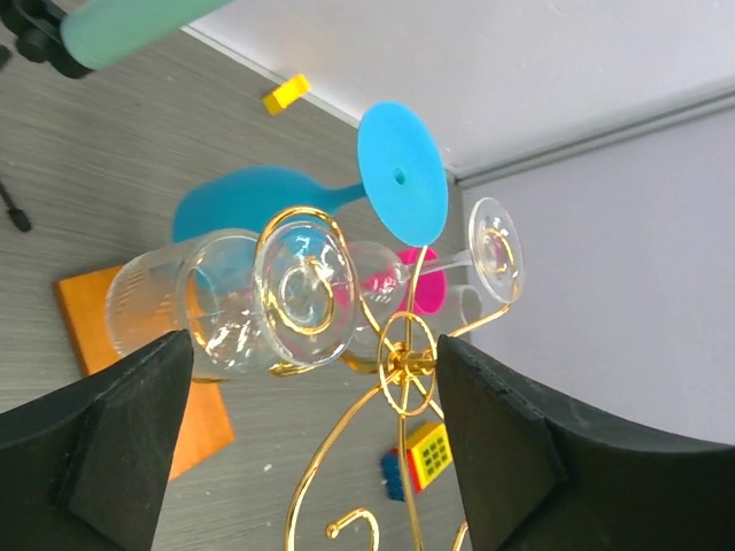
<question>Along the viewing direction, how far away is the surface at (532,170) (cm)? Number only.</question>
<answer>101.6</answer>
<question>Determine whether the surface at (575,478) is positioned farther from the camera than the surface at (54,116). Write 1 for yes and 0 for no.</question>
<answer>0</answer>
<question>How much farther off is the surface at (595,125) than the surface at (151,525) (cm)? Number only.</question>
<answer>80.8</answer>
